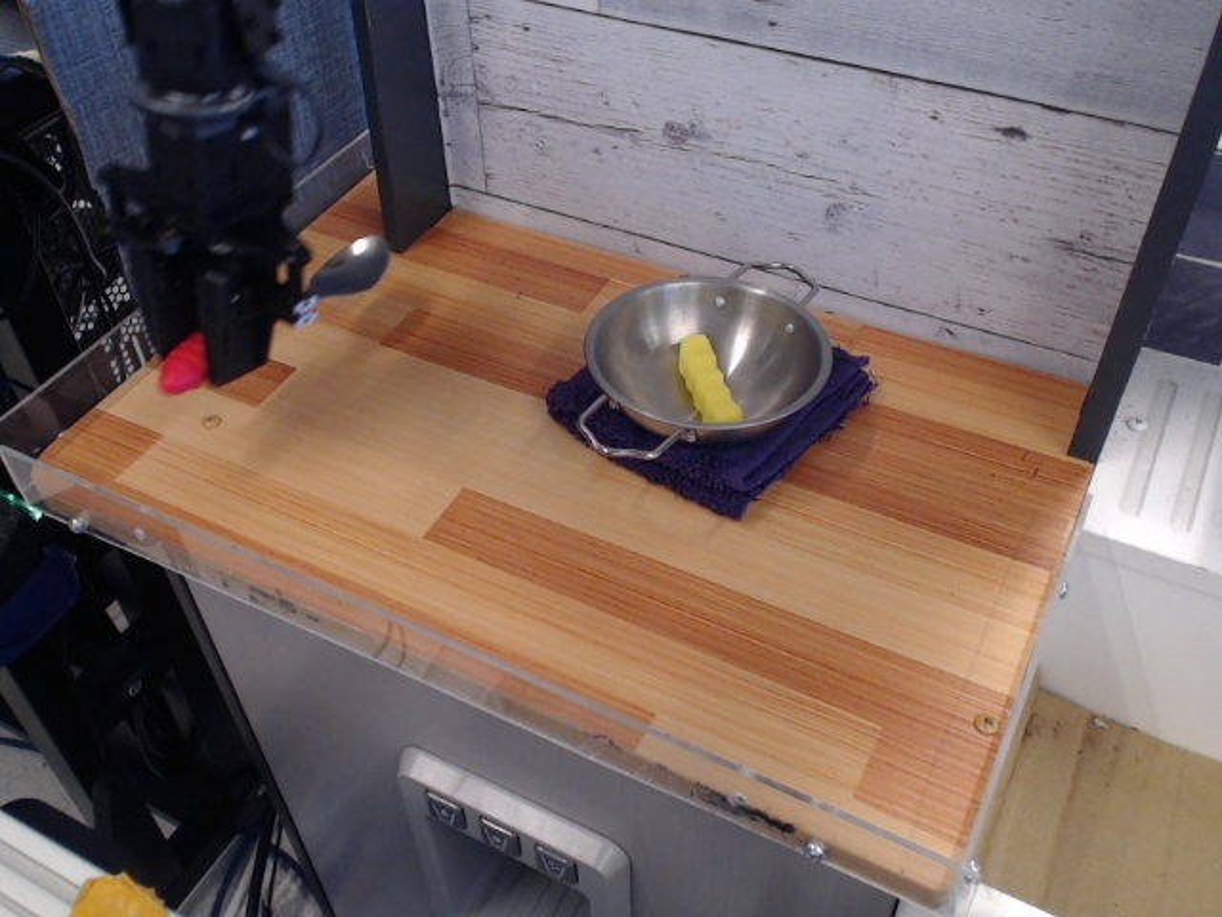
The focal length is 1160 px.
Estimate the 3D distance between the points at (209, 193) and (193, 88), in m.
0.036
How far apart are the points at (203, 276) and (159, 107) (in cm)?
6.2
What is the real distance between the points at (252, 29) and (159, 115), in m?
0.043
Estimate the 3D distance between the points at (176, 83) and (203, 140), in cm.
2.0
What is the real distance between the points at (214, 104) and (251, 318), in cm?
8.0
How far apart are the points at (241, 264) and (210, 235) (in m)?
0.014
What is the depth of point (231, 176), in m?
0.416
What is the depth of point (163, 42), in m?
0.384
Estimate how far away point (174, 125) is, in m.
0.399
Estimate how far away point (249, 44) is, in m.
0.390
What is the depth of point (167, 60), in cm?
38.7
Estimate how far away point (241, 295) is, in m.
0.426
